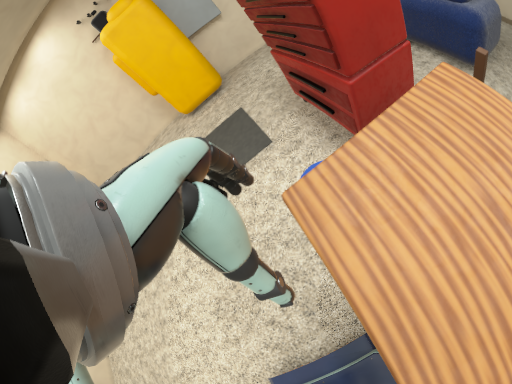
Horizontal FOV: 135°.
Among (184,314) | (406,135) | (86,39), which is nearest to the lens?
(406,135)

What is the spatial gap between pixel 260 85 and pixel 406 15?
190.1 cm

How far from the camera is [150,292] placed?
187.1 centimetres

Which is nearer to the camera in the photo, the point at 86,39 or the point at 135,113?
the point at 86,39

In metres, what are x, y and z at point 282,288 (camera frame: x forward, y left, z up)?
(0.129, -0.017, -0.062)

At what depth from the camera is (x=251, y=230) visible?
1593 mm

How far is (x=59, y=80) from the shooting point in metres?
2.051

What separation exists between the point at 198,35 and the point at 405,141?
11.131ft

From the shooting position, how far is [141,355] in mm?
1556

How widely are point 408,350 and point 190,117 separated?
3427 millimetres

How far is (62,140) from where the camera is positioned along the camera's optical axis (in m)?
2.668

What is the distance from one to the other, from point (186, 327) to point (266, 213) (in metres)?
1.151

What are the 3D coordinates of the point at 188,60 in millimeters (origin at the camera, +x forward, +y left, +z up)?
(2448, 902, 1757)

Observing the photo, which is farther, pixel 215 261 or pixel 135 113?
pixel 135 113

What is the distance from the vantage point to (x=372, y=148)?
0.462 m

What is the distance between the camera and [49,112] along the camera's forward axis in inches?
88.63

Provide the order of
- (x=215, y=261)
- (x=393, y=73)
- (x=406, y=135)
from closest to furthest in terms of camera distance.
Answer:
(x=215, y=261) → (x=406, y=135) → (x=393, y=73)

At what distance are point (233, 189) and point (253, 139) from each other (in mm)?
1876

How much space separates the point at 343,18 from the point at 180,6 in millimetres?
2743

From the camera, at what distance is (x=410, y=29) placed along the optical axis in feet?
4.377

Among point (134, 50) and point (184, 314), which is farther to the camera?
point (134, 50)

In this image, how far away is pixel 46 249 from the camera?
2.8 centimetres

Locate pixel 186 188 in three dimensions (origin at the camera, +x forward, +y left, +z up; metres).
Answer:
(0.088, 0.029, 0.001)
